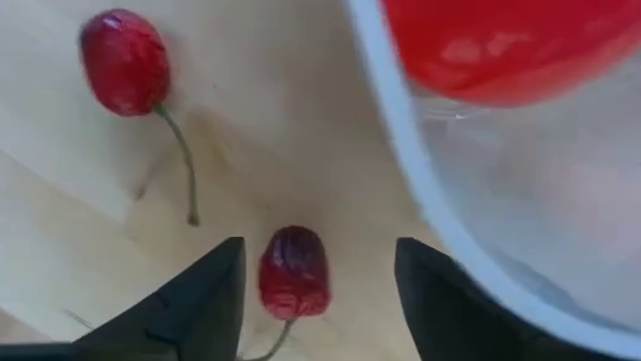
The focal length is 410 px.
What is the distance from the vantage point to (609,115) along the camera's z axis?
0.112 meters

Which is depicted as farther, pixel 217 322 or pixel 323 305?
pixel 323 305

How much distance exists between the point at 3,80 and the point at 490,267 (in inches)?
5.76

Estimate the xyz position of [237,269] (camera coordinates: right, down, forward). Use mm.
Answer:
(-18, 19, 89)

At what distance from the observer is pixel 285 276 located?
104mm

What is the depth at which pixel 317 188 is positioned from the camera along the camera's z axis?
0.377 feet

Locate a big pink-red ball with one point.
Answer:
(509, 22)

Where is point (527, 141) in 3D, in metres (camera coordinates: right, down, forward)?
(0.054, -0.010, 0.113)

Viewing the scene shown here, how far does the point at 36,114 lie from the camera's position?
11.0 centimetres

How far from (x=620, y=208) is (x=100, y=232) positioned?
14.6 centimetres

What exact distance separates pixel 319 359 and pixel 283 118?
7.4cm

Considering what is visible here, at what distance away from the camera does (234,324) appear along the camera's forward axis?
88 millimetres

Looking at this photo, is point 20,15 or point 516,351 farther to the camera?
point 20,15

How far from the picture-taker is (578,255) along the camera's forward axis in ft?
0.394

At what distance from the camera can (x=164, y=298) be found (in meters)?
0.069

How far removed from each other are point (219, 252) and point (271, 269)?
0.017 metres

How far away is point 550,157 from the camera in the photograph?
0.114m
